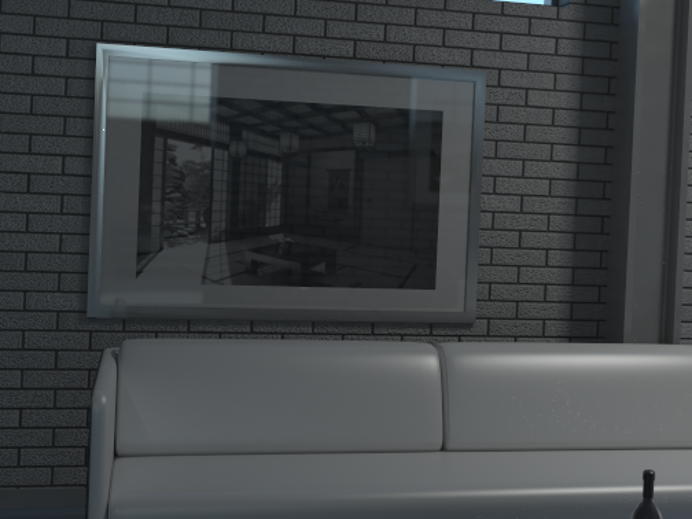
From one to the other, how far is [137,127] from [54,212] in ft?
1.43

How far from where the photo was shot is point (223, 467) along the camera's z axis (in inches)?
146

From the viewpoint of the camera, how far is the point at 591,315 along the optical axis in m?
4.96

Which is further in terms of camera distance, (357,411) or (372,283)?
(372,283)

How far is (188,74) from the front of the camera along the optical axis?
4.63 meters

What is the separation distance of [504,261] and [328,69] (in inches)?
40.9

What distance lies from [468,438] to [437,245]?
3.32 ft

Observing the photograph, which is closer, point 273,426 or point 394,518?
point 394,518

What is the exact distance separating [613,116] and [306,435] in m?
1.93

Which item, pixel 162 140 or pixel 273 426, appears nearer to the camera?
pixel 273 426

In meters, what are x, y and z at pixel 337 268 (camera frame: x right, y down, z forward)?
(-0.03, 0.03, 4.77)

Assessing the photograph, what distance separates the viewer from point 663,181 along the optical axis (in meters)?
4.75

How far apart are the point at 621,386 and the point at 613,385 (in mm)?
31

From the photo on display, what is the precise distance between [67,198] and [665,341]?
2.36 meters

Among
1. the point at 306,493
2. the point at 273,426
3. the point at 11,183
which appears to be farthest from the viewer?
the point at 11,183

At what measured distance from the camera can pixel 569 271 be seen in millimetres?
4936

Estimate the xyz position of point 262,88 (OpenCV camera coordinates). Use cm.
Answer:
(-31, -65, 468)

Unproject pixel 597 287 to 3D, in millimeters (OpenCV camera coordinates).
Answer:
(1038, 117, 4957)

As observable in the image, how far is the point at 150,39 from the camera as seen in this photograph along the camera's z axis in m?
4.62

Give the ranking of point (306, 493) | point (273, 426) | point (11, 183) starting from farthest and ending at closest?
point (11, 183) > point (273, 426) > point (306, 493)

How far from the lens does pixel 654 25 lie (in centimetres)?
470

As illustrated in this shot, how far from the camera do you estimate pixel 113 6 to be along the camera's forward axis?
4590mm

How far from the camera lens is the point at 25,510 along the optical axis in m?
4.62
